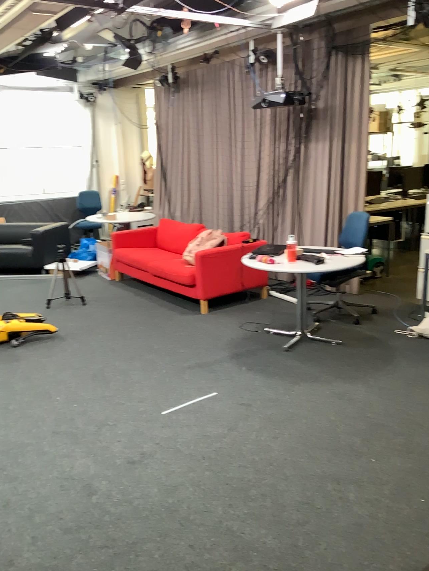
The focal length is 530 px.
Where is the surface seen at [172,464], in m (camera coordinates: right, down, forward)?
(-0.22, 0.94, 2.82)

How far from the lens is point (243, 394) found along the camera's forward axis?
3608 mm

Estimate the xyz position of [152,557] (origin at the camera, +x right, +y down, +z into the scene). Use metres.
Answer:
(-0.25, 1.11, 2.17)

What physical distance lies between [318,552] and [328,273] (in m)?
2.37

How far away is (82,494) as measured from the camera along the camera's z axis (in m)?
2.58

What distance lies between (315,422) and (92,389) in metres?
1.56

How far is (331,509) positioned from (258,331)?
2.47m

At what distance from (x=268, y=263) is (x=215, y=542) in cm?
242

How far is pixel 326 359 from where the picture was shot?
4.15 m

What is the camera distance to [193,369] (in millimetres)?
4053

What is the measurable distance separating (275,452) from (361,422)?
61 centimetres

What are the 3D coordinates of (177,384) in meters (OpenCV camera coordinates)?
(-0.26, 0.70, 3.79)

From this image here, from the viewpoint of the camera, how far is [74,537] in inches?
90.5

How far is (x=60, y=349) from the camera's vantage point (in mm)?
4533

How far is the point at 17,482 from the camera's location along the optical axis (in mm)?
2692

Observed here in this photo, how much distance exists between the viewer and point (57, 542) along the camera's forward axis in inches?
89.4

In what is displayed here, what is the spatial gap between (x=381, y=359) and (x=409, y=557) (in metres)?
2.10

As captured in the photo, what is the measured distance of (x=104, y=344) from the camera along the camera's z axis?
4.63 meters
